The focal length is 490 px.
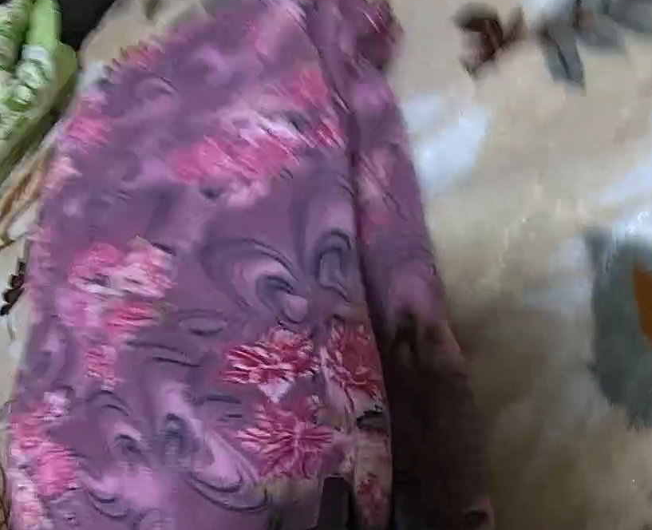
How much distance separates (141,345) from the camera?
0.498 feet

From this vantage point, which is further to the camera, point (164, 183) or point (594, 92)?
point (164, 183)

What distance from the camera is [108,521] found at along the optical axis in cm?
13.6

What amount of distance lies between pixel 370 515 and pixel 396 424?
0.026m

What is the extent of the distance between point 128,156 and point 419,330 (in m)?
0.152

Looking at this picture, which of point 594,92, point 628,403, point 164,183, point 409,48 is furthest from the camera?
point 409,48

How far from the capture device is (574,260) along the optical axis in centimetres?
12.9

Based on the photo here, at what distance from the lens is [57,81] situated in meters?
0.518

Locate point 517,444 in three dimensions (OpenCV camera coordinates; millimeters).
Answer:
(50, 45, 115)

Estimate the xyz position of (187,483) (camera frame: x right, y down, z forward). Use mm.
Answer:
(-40, 60, 125)

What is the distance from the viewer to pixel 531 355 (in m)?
0.124

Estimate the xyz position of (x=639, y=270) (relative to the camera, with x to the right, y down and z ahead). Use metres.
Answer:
(0.086, -0.002, 0.116)

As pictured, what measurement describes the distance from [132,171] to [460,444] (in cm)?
16.6

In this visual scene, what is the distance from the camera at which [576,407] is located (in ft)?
0.363

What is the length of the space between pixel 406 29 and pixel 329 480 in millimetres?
209

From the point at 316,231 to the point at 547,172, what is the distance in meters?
0.078

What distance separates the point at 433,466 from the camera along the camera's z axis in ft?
0.368

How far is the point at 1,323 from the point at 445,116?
16.42 inches

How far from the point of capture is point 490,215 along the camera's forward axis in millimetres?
152

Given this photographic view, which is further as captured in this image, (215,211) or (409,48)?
(409,48)

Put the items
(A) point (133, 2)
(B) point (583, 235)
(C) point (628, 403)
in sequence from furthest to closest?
(A) point (133, 2), (B) point (583, 235), (C) point (628, 403)

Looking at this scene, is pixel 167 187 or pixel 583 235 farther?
pixel 167 187

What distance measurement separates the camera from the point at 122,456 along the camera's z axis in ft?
0.465
